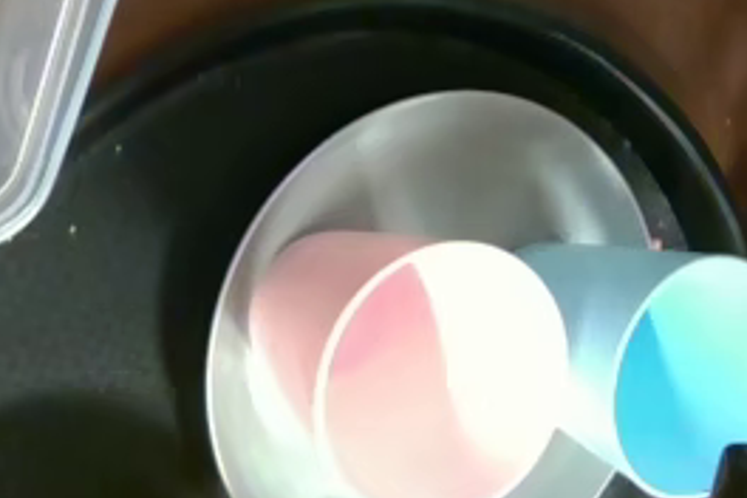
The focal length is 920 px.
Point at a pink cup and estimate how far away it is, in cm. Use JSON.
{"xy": [414, 431], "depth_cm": 25.8}
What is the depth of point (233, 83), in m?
0.308
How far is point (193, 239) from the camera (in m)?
0.308
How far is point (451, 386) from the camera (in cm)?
26.1
